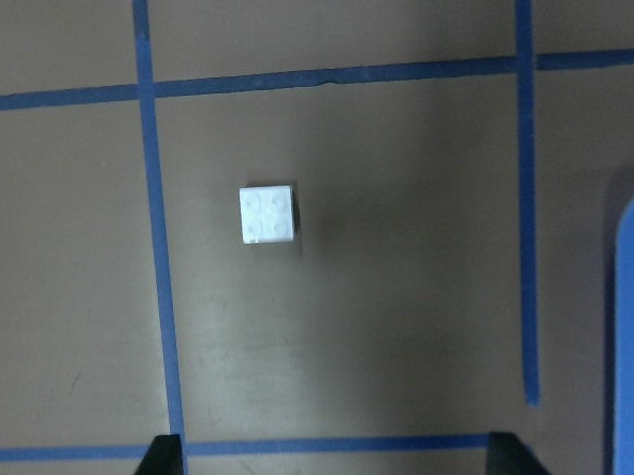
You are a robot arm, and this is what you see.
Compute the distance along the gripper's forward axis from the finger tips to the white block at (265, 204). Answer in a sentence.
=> The approach depth from the fingertips to the white block at (265, 204) is about 0.167 m.
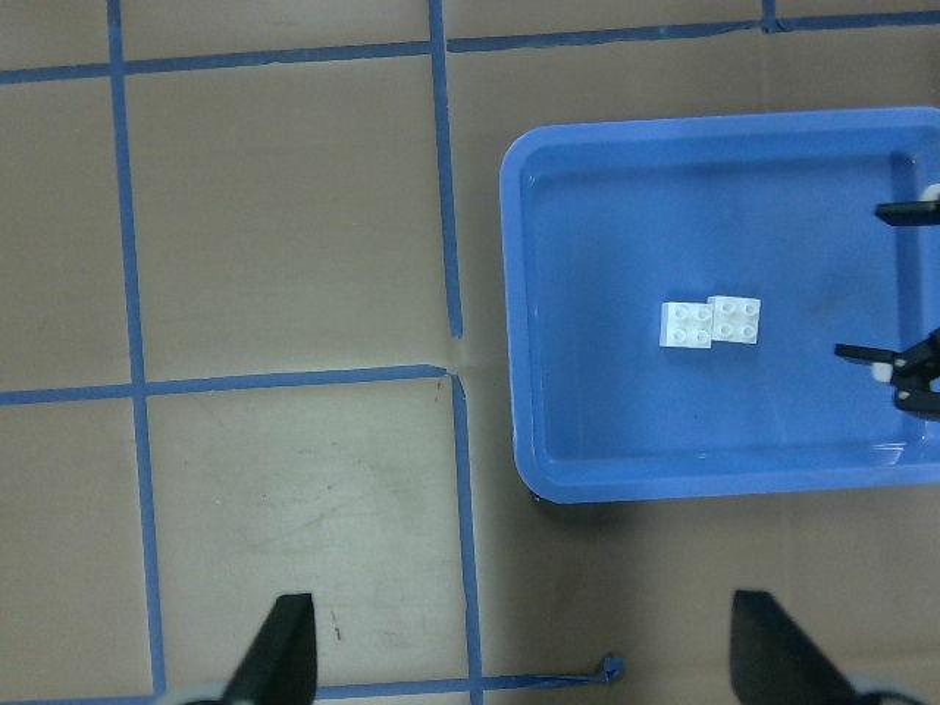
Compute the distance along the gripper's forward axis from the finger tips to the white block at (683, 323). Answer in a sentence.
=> The approach depth from the fingertips to the white block at (683, 323) is about 0.337 m.
